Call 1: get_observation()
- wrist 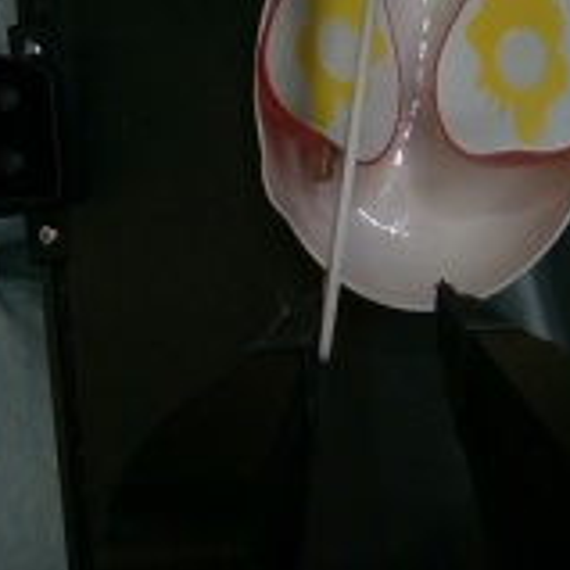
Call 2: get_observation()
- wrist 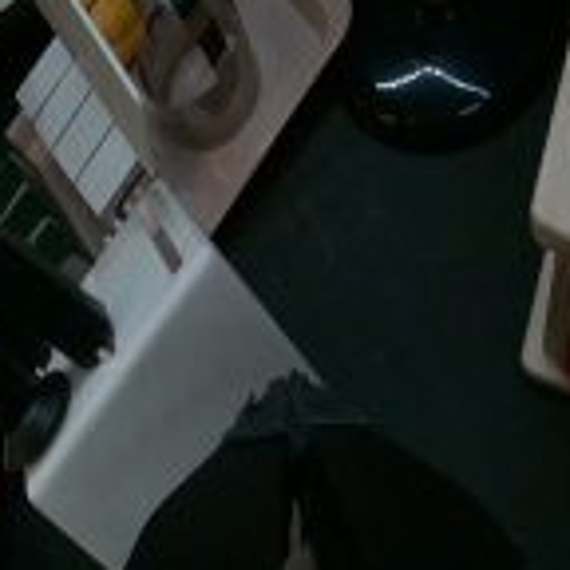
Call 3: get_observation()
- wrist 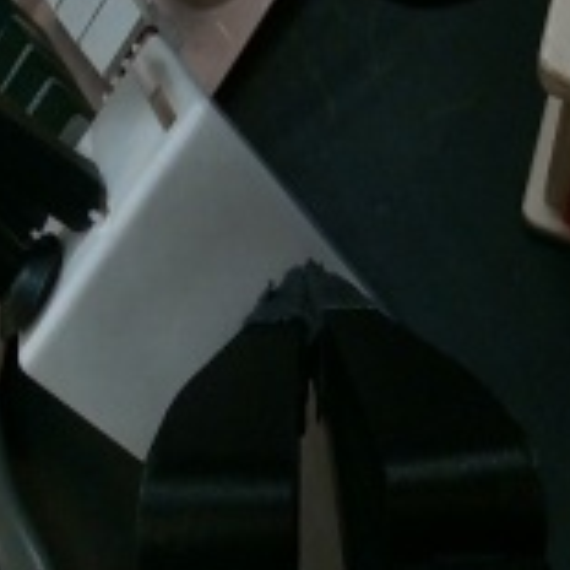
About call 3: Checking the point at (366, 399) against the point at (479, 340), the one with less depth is the point at (366, 399).
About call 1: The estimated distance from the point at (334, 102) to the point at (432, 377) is 89 mm.
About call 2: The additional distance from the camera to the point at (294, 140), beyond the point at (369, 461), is 208 mm.
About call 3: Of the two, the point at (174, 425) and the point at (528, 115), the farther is the point at (528, 115).
